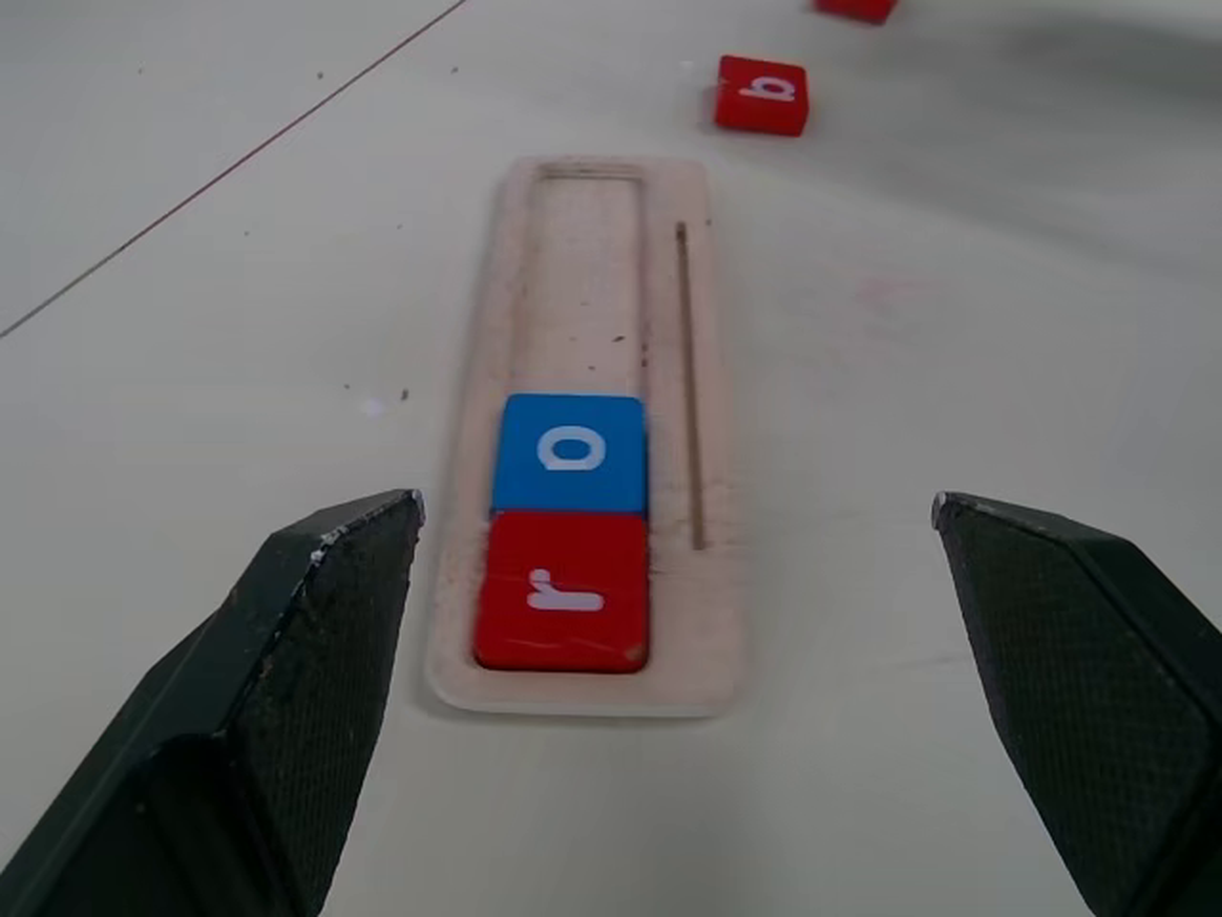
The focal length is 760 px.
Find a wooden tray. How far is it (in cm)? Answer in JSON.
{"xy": [596, 304], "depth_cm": 18.9}
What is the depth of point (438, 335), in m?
0.179
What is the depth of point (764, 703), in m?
0.129
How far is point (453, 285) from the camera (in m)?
0.190
